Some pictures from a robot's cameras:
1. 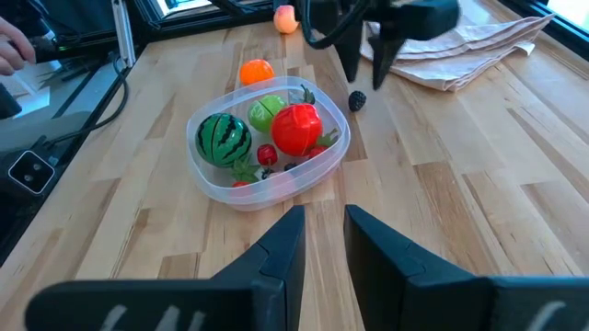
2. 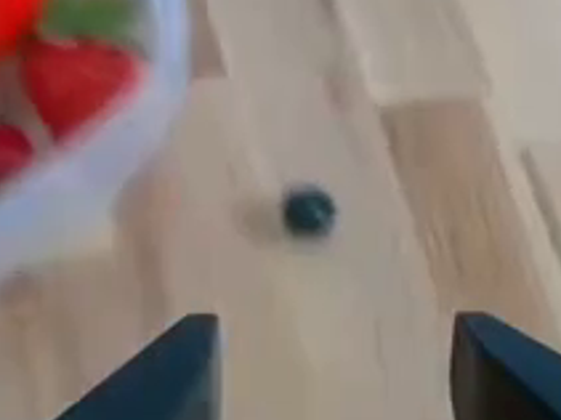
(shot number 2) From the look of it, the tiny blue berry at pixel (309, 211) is two hundred forty-seven millimetres from the camera.
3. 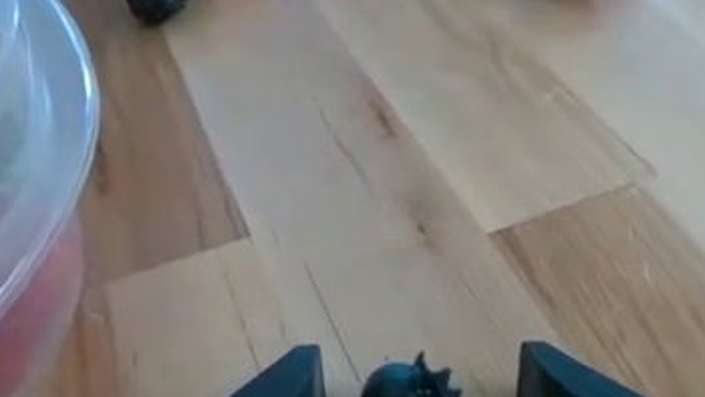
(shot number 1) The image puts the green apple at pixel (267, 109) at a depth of three hundred thirty-five millimetres.
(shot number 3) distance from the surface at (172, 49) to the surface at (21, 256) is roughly one hundred two millimetres
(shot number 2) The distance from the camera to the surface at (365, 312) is two hundred forty-six millimetres.
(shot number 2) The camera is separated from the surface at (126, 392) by eighty-two millimetres.
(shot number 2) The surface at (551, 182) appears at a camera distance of two hundred seventy-seven millimetres.
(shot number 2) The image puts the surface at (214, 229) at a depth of two hundred forty-four millimetres.
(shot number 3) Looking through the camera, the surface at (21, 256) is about eighty-six millimetres away.
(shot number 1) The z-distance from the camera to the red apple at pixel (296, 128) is three hundred four millimetres.
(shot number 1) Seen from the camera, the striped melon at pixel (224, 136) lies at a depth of three hundred three millimetres.
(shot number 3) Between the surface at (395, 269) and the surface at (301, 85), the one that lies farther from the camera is the surface at (301, 85).
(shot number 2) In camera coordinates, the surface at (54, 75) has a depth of two hundred eighteen millimetres.
